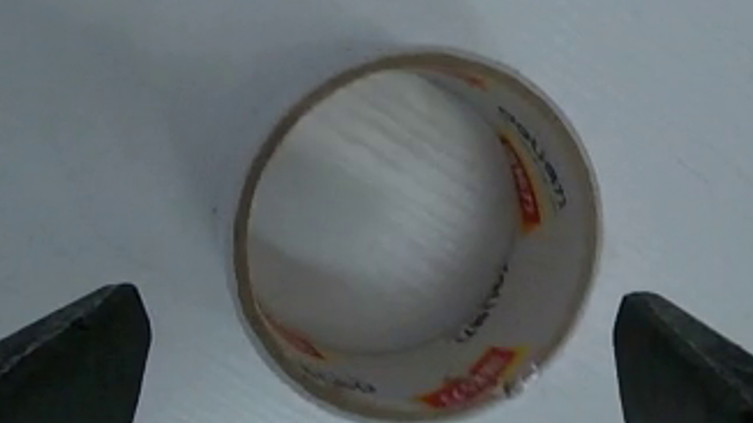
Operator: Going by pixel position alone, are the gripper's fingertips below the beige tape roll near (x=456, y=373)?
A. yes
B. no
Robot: B
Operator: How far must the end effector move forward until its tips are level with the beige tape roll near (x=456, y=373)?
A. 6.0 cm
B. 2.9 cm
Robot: B
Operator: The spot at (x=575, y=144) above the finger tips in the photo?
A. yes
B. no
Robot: A
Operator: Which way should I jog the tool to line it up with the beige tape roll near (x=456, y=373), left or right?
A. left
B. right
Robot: B
